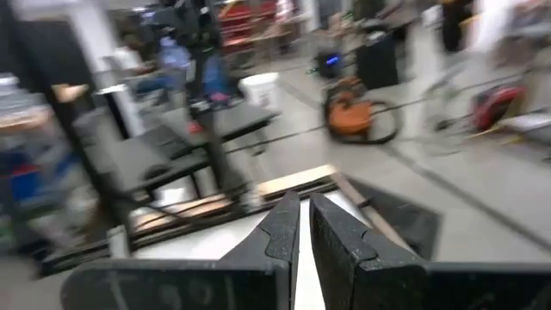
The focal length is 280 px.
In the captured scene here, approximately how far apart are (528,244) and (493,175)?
742 mm

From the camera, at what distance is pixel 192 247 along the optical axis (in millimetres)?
909

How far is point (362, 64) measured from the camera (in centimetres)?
358.4

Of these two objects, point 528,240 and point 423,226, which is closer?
point 423,226

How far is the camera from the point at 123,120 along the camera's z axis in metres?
1.719

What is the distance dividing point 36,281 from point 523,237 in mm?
2329

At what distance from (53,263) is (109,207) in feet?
0.853

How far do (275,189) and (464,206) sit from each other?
1.573 m

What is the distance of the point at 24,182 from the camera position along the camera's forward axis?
1.766 meters

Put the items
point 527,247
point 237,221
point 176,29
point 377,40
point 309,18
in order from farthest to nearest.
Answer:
point 309,18
point 377,40
point 527,247
point 237,221
point 176,29

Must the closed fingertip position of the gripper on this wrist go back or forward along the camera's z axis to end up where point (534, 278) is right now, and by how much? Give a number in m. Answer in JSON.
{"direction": "back", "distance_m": 0.075}

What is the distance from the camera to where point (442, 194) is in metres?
2.104

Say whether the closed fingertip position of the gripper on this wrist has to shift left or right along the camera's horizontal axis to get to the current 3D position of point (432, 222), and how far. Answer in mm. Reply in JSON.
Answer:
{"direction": "right", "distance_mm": 666}

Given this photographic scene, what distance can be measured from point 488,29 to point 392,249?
4.399 metres

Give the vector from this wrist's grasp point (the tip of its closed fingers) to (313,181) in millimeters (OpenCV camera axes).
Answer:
(138, 85, 1047)

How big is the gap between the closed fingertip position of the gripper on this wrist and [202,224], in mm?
932

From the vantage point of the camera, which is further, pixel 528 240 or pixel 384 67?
pixel 384 67

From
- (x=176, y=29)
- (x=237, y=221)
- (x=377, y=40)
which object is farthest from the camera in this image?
(x=377, y=40)

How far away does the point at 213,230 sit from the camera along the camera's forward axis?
972 millimetres

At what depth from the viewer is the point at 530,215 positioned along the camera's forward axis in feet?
5.868

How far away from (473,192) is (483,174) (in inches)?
11.41

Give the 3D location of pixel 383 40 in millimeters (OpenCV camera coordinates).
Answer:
(1289, -1418, 3384)

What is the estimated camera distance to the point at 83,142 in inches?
26.97

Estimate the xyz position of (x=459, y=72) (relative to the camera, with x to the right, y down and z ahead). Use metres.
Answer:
(2.414, -1.110, 3.677)

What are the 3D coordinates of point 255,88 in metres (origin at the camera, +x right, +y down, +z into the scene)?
(-0.287, -0.858, 3.526)

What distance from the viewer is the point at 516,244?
5.280ft

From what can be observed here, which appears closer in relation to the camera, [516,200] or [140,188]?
[140,188]
